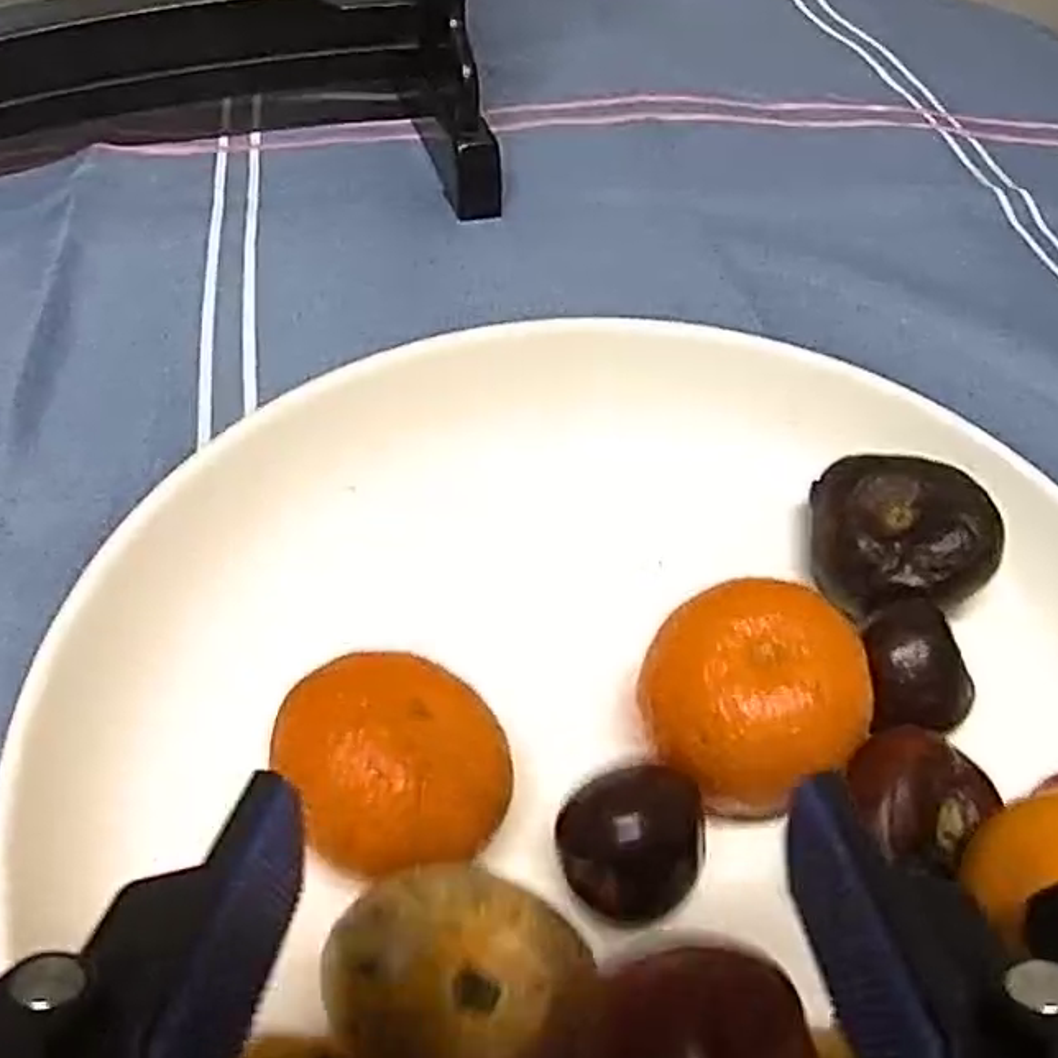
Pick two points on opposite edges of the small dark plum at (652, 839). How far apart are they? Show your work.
Physical size ≈ 2.7 cm
Edge pixels: (559, 863), (704, 827)
Size in the image = √((704 − 559)² + (863 − 827)²) = 149 px
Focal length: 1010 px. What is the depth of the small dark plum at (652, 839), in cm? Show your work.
Distance = focal length × physical size ÷ size in the image = 1010 × 2.7 ÷ 149 = 18.3 cm
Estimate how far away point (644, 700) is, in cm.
19.1
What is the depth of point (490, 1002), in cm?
14.1
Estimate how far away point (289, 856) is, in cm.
11.1
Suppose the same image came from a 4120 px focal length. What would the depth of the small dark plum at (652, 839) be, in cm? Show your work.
Distance = focal length × physical size ÷ size in the image = 4120 × 2.7 ÷ 149 = 74.7 cm
